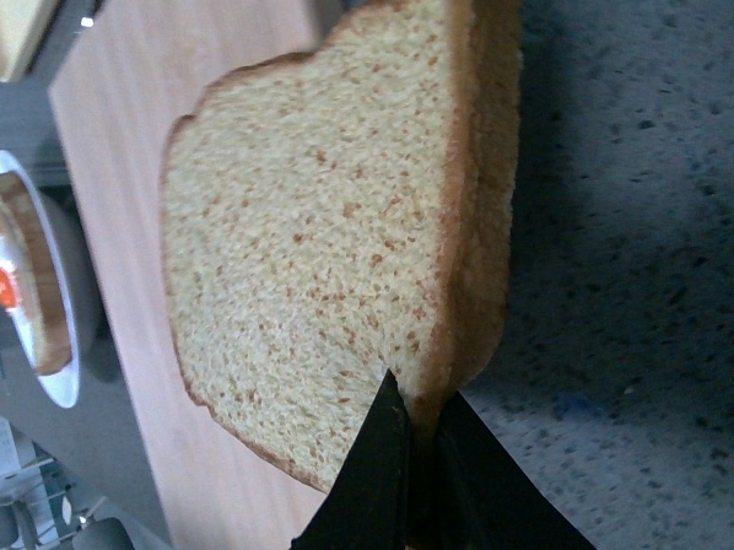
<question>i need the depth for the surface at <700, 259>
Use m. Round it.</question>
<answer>Depth: 0.10m.</answer>
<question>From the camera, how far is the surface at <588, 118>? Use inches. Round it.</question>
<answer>The surface at <588, 118> sits about 4in away.</answer>
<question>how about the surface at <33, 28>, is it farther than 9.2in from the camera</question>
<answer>yes</answer>
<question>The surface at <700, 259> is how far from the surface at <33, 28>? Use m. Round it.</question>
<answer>~0.38m</answer>
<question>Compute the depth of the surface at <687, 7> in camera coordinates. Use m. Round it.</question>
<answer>Looks like 0.09m.</answer>
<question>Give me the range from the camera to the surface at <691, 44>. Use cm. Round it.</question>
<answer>Its depth is about 9cm.</answer>
